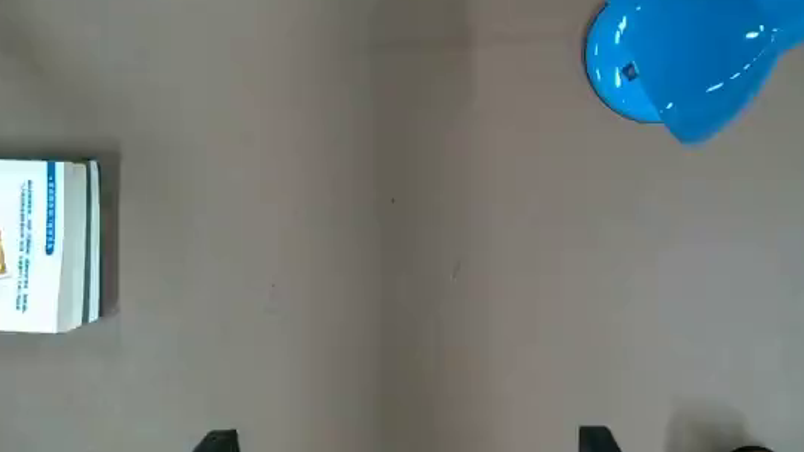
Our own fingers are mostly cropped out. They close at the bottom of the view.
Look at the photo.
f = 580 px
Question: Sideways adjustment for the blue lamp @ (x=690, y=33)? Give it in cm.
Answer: 12.9 right

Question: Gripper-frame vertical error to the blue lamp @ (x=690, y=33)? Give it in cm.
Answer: 13.6 up

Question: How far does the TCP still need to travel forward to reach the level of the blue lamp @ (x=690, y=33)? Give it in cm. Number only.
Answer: 14.6

